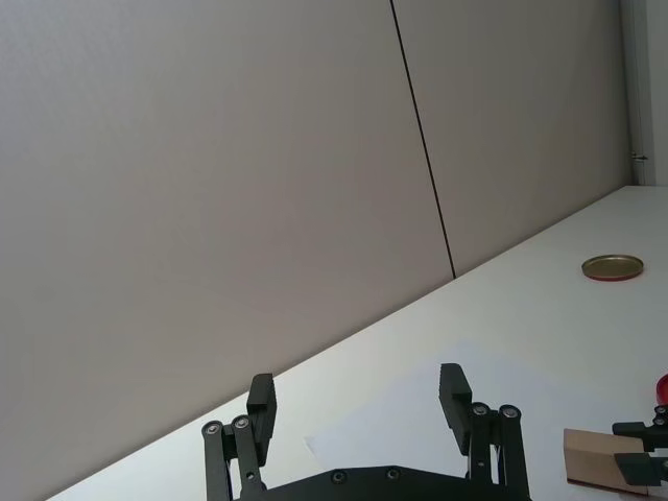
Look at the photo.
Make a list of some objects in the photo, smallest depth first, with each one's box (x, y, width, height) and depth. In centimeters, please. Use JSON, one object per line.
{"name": "brown cardboard box", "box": [564, 429, 84, 67], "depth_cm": 28.0}
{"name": "red round object", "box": [657, 375, 11, 30], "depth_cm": 32.6}
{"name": "white paper sheet", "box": [306, 343, 336, 158], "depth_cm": 38.2}
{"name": "gold jar lid", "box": [581, 255, 63, 27], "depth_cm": 54.6}

